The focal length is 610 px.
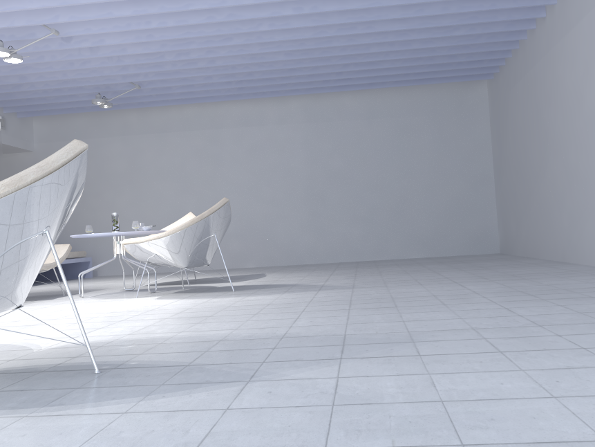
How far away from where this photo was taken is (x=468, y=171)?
29.3 feet

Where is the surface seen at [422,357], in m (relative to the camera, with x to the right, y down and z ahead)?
(0.39, 0.41, 1.91)

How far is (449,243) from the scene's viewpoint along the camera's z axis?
896 centimetres

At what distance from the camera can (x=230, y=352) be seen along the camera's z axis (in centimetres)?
220

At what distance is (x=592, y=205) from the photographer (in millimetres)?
5190

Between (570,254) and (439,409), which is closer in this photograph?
(439,409)

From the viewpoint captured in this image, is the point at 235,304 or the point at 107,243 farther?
the point at 107,243

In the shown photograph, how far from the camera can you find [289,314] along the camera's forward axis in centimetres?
320

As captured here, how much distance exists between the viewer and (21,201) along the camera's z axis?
1.80 m

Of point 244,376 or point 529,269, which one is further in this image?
point 529,269

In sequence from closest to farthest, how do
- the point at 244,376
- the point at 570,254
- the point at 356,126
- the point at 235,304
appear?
the point at 244,376, the point at 235,304, the point at 570,254, the point at 356,126

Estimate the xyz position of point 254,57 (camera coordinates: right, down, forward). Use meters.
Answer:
(-0.50, -1.92, 7.07)

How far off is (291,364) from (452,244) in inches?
291

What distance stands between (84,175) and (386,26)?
4805mm

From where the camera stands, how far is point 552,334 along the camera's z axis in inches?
84.8

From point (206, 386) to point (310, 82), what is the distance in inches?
280

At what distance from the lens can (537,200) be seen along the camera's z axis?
22.3ft

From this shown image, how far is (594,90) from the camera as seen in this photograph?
4967 mm

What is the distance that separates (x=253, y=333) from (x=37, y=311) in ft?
7.48

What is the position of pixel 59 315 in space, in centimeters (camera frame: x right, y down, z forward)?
(-150, 58, 391)

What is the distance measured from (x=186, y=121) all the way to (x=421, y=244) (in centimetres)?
401

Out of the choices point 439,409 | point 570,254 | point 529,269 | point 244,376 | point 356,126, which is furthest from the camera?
point 356,126

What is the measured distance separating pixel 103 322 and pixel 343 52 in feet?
15.3
